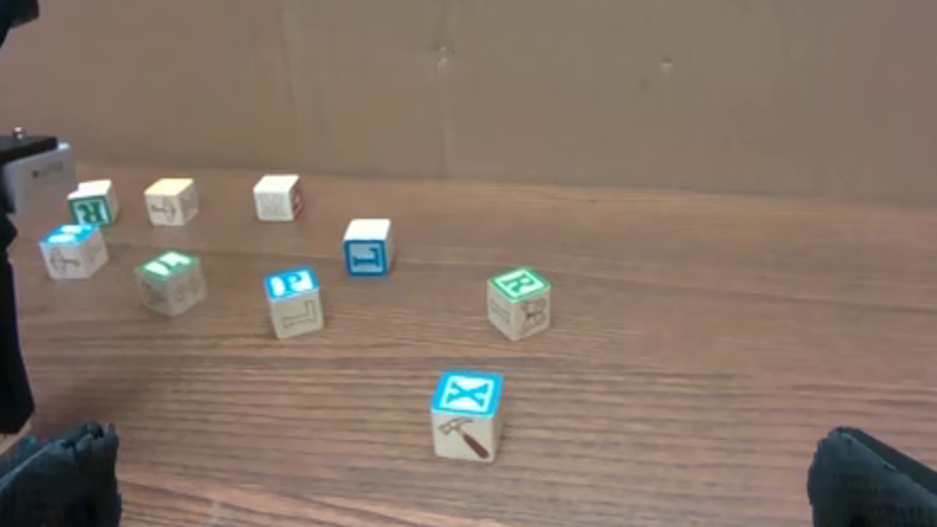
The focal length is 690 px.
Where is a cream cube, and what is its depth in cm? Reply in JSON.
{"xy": [468, 426], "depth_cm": 32.3}
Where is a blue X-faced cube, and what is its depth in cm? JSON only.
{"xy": [368, 241], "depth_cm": 48.5}
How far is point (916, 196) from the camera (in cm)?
57.7
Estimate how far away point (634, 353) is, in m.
0.407
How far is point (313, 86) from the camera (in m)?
0.641
